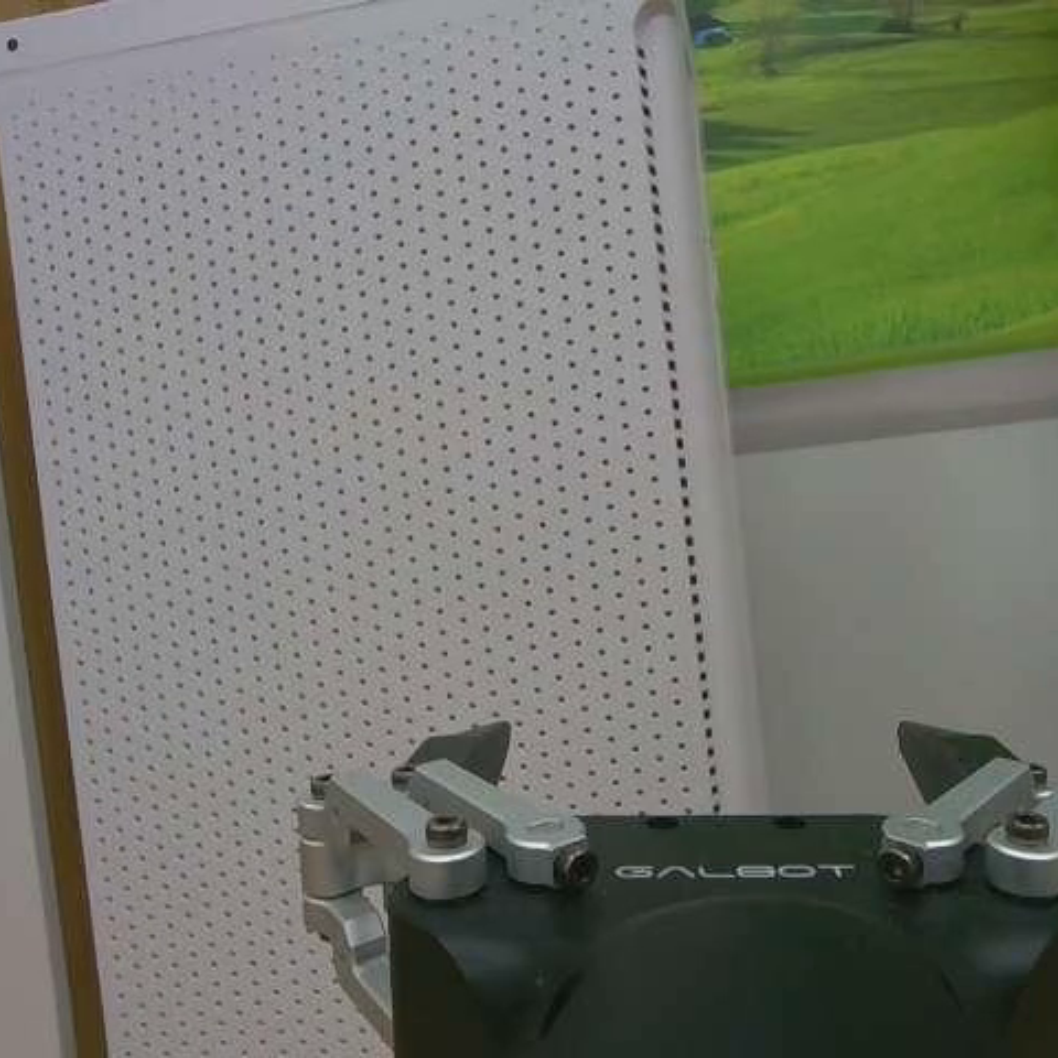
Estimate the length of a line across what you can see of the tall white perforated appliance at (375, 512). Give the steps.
Actual span ≈ 54.5 cm
Opposite edges: (49, 550), (728, 473)
Span in pixels = √((728 - 49)² + (550 - 473)²) = 683 px
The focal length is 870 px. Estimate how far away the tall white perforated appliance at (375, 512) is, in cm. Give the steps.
Depth = focal length · actual span / span in pixels = 870 · 54.5 / 683 = 69.4 cm
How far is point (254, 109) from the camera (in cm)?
64.9
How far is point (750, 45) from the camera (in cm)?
110.4
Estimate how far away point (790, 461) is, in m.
1.12
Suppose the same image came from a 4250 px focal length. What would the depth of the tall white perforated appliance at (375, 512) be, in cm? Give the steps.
Depth = focal length · actual span / span in pixels = 4250 · 54.5 / 683 = 339.1 cm
